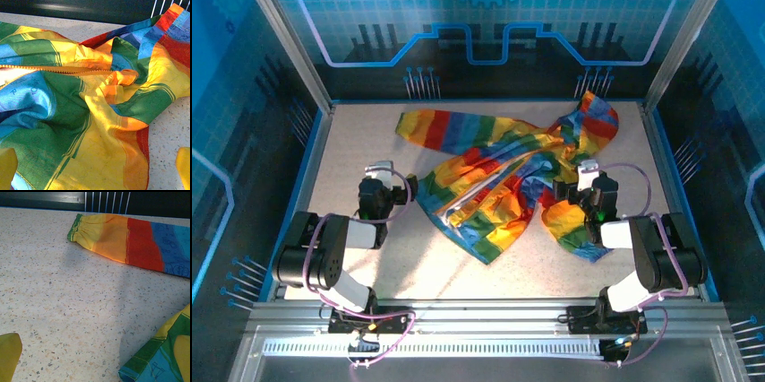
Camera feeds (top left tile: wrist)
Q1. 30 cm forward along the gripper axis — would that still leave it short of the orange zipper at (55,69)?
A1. no

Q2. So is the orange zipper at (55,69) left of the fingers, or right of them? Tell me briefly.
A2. Horizontally, the orange zipper at (55,69) is offset from the gripper to the left.

